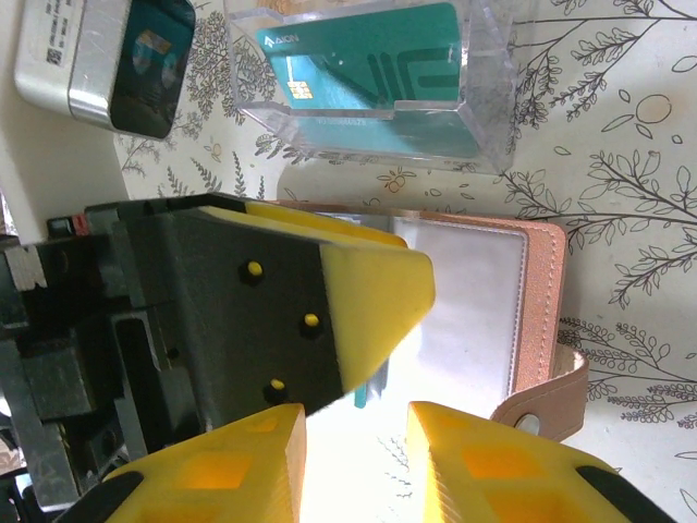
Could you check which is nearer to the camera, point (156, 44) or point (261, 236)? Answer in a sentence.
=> Measured from the camera, the closer of point (156, 44) and point (261, 236) is point (261, 236).
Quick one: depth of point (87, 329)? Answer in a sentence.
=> From the look of it, point (87, 329) is 95 mm from the camera.
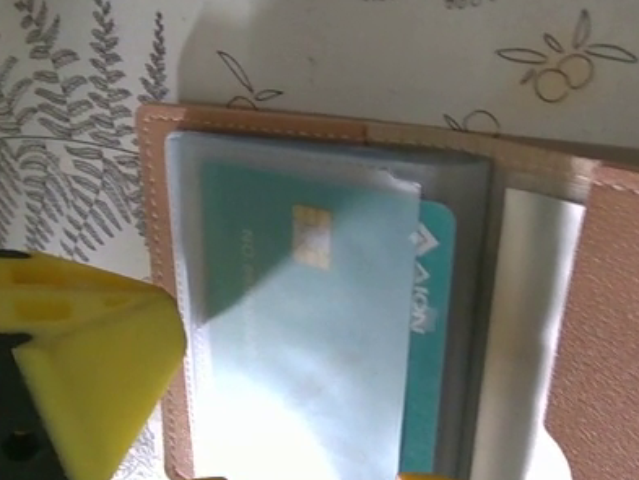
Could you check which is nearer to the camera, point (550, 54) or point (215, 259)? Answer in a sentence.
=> Measured from the camera, the closer of point (550, 54) and point (215, 259) is point (550, 54).
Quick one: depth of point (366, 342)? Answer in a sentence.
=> From the look of it, point (366, 342) is 113 mm from the camera.
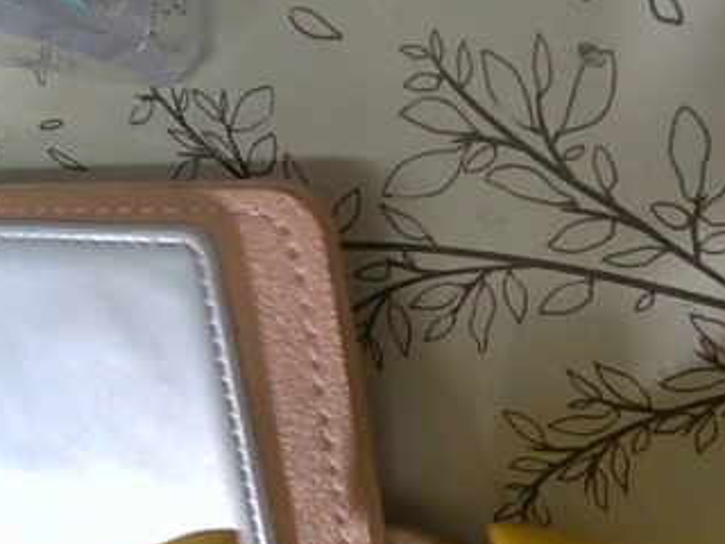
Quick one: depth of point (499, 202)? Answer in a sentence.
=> From the look of it, point (499, 202) is 83 mm from the camera.
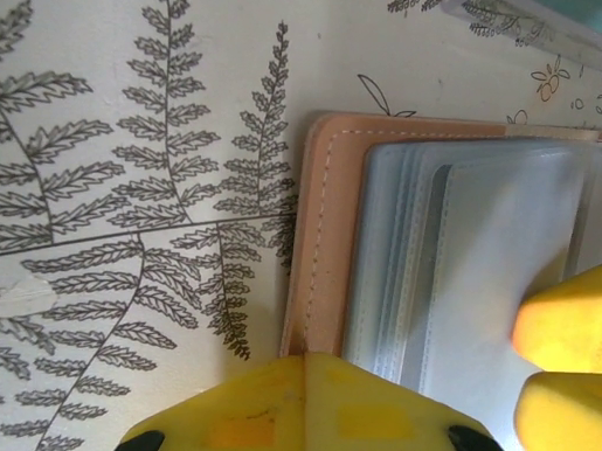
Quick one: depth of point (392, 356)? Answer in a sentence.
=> From the look of it, point (392, 356) is 100 mm from the camera.
